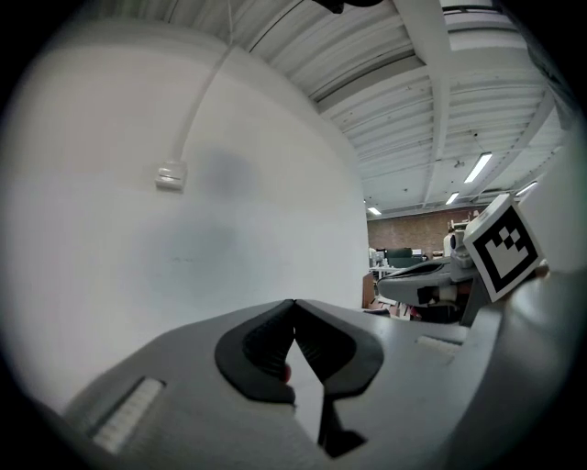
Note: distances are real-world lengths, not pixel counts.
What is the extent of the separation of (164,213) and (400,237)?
617.0cm

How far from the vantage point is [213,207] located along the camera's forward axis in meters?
0.45

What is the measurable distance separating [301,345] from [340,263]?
1.07 metres

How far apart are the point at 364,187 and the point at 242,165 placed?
3553mm

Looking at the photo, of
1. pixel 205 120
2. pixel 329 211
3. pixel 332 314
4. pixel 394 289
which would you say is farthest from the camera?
pixel 329 211

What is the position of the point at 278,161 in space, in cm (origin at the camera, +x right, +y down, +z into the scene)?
(-7.7, -39.0, 68.8)

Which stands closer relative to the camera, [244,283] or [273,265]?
[244,283]

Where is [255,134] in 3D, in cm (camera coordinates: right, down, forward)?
(-18.6, -49.8, 59.3)

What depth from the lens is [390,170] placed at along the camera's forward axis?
94.01 inches

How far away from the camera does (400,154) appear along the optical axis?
1865 millimetres

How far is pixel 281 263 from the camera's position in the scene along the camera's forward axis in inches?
25.32

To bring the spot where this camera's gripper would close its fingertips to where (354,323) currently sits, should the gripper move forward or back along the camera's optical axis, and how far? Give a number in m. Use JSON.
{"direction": "back", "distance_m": 0.044}

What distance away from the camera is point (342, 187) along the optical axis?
126.4 cm

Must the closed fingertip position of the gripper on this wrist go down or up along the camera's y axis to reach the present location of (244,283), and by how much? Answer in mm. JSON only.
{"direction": "down", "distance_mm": 139}

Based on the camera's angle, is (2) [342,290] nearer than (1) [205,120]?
No

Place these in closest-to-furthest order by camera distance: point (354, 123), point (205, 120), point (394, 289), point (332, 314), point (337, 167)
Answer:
point (332, 314), point (394, 289), point (205, 120), point (337, 167), point (354, 123)

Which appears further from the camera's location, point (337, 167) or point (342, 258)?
point (337, 167)

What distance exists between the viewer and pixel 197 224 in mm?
405

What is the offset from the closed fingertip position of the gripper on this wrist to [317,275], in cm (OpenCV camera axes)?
(15.1, 21.3, 73.5)

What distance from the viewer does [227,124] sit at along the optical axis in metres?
0.48

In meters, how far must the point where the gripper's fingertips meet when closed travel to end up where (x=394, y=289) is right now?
0.12

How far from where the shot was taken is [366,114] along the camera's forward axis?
1231mm

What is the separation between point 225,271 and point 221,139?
1.724ft

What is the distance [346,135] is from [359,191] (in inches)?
33.18

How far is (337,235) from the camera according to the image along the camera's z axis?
3.516 ft

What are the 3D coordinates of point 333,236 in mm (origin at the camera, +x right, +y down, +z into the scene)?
(310, 20, 1025)

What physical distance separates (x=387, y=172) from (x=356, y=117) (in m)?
1.71
